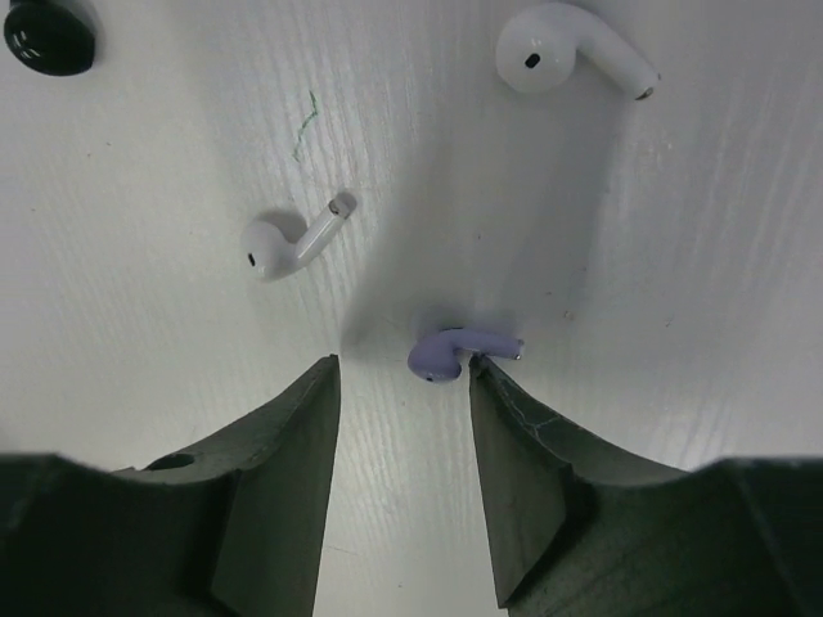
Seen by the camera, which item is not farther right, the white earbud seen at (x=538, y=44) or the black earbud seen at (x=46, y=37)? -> the black earbud
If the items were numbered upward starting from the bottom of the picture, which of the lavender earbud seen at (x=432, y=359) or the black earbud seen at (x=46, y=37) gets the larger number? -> the black earbud
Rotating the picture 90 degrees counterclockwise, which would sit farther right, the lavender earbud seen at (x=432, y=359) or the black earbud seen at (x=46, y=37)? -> the lavender earbud
